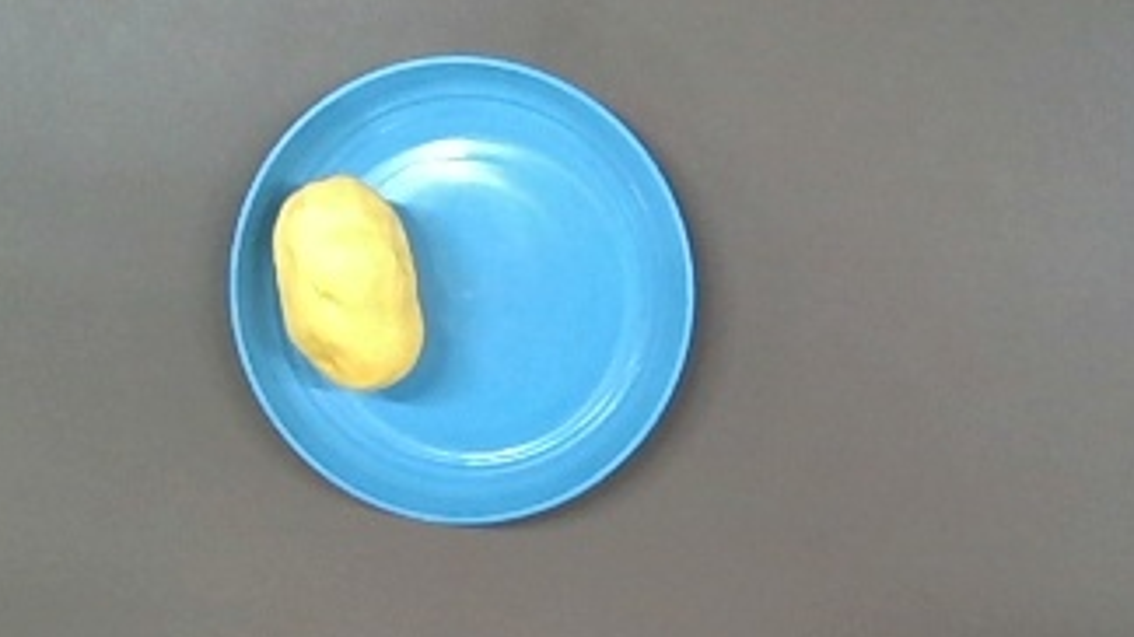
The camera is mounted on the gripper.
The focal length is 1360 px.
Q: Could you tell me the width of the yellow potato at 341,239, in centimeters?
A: 5.4 cm
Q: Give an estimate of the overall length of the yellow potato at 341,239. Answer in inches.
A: 3.5 in
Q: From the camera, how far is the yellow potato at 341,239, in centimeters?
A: 54.2 cm
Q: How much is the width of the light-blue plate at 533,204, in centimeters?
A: 19.9 cm
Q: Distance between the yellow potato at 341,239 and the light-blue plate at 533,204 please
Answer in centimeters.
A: 9.1 cm
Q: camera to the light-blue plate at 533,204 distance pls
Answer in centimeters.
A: 59.0 cm
